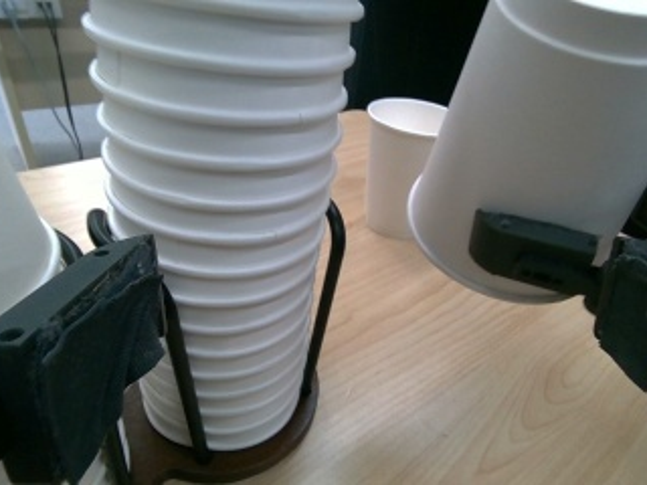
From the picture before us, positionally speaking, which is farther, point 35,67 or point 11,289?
point 35,67

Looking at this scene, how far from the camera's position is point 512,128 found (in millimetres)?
138

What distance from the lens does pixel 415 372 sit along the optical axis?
0.942 ft

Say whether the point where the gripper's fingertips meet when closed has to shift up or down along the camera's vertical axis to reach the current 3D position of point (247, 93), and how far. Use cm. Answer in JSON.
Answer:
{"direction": "up", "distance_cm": 4.4}

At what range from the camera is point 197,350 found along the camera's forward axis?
175mm

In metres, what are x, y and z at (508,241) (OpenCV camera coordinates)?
(0.062, 0.000, 0.145)

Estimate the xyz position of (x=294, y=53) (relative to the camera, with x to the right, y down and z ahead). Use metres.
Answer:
(-0.008, -0.053, 0.123)

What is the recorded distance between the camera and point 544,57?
0.123m

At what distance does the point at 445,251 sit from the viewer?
180mm

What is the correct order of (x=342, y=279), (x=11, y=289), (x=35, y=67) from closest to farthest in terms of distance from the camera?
(x=11, y=289), (x=342, y=279), (x=35, y=67)

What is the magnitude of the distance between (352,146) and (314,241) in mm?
431

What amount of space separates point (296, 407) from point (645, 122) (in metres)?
0.207

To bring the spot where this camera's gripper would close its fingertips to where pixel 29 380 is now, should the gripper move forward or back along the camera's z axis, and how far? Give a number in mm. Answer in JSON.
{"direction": "back", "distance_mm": 53}

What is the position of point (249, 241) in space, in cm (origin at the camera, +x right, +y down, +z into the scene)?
(-2.5, 0.0, 14.8)

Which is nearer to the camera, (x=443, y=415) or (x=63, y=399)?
(x=63, y=399)

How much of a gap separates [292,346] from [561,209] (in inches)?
4.95

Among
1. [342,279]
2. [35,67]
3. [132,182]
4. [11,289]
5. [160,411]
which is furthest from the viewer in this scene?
[35,67]

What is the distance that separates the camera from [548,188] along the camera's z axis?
14.3 centimetres

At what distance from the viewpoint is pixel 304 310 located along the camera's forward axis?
0.200 metres

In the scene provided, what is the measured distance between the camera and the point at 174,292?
0.159 m

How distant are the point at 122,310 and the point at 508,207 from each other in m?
0.127

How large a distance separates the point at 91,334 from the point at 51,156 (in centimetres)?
185.8

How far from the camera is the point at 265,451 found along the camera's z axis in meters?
0.224

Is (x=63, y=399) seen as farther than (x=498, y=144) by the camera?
No

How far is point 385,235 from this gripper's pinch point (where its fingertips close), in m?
0.308

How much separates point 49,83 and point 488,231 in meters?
1.599

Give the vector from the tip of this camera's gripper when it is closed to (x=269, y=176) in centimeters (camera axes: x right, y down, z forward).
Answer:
(-2.9, -2.3, 2.9)
